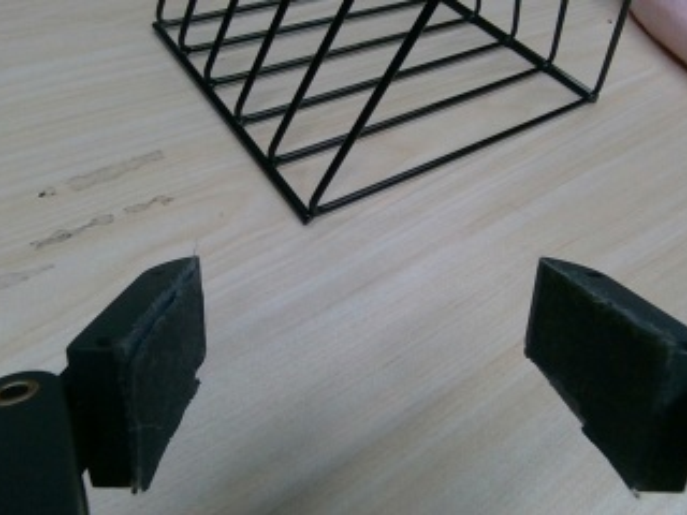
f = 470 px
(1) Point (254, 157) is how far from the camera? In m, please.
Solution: 0.205 m
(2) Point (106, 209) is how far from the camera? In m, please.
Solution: 0.178 m
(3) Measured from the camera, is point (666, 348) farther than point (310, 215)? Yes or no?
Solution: no
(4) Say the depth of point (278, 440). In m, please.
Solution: 0.138 m
